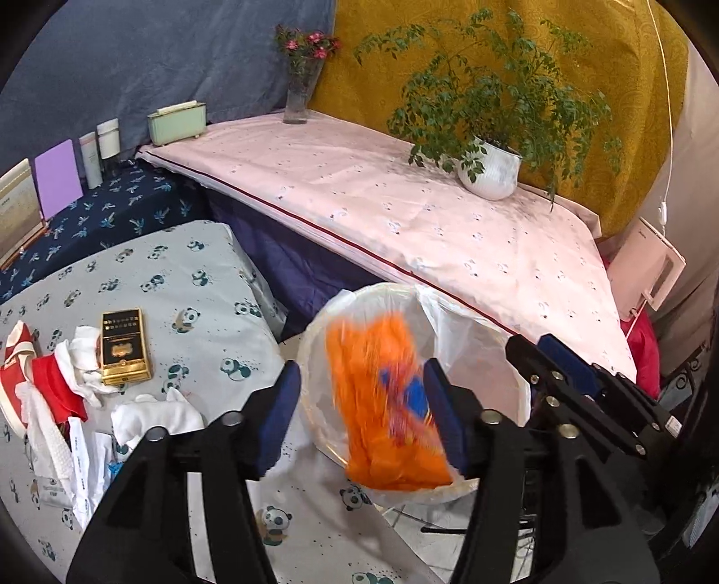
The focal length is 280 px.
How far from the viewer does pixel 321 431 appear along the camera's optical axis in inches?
7.97

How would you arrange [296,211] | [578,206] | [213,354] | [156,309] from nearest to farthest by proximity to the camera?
[213,354] → [156,309] → [296,211] → [578,206]

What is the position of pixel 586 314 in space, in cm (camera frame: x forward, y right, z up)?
(35.4, 38.6, -3.9)

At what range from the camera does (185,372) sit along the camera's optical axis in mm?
222

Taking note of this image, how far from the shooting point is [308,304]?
0.759 metres

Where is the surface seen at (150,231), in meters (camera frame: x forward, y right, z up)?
(0.568, -0.561, 0.160)

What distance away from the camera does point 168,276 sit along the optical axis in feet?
1.001

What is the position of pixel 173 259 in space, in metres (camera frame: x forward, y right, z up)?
(0.329, -0.269, 0.046)

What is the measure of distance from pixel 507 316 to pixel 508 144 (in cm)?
52.7

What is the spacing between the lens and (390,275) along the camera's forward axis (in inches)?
14.32

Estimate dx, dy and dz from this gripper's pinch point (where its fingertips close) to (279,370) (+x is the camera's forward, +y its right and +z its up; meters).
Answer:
(0.123, -0.079, -0.042)

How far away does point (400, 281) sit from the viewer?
360mm

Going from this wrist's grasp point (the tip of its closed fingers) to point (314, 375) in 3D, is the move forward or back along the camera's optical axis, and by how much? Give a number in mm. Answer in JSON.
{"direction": "forward", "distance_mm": 116}

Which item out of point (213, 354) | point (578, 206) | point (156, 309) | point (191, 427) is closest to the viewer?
point (191, 427)

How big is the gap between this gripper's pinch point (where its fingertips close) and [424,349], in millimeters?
260

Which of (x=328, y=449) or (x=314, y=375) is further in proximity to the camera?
(x=314, y=375)

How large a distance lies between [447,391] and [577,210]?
90.9 centimetres

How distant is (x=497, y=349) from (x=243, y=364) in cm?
28.8

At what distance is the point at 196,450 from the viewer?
63 millimetres

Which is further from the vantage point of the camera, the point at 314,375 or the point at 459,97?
the point at 459,97

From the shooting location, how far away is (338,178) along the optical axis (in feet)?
1.711

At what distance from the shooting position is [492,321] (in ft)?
1.040

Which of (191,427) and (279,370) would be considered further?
(279,370)

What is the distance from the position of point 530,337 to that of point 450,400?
27.6 centimetres

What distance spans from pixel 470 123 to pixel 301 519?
2.612ft

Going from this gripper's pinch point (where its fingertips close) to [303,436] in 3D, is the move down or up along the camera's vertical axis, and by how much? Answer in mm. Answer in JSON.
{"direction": "down", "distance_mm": 86}

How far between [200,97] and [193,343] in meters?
0.978
